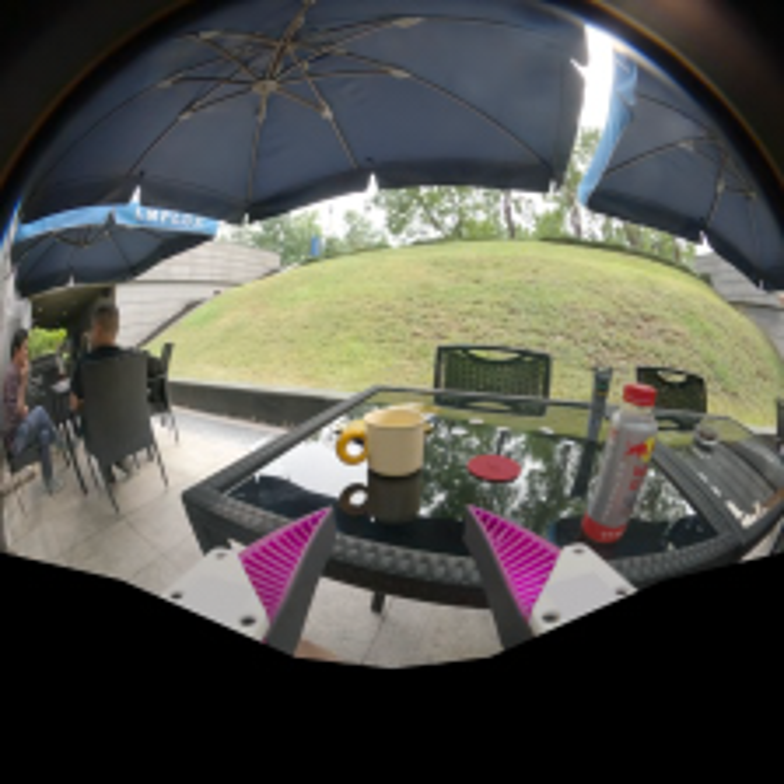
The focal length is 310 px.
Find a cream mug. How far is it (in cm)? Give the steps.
Position in the image: (393, 439)
Edge pixels: (337, 442), (421, 442)
Size in the image = 421 - 337 = 84 px
Real size ~ 12.0 cm
Depth = focal length * real size / size in the image = 310 * 12.0 / 84 = 44.3 cm
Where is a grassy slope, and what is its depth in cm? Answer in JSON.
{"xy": [362, 320], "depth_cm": 392.0}
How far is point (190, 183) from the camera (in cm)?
148.0
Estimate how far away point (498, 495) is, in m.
0.39
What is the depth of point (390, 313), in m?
3.88
